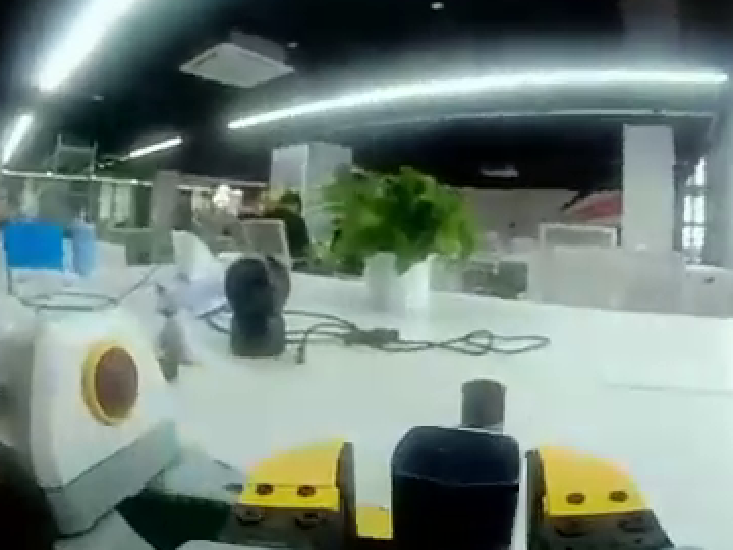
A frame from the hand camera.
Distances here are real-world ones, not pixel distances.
Q: What is the Euclidean distance between the spot at pixel [383, 27] and the spot at pixel [699, 186]?
A: Approximately 13.2 feet.
Q: The spot at pixel [275, 117] is how far from the camera?
A: Somewhere near 15.2 feet.
Q: Work out how far the spot at pixel [717, 19] is from the camera's viewpoint.
A: Approximately 6.3 feet.
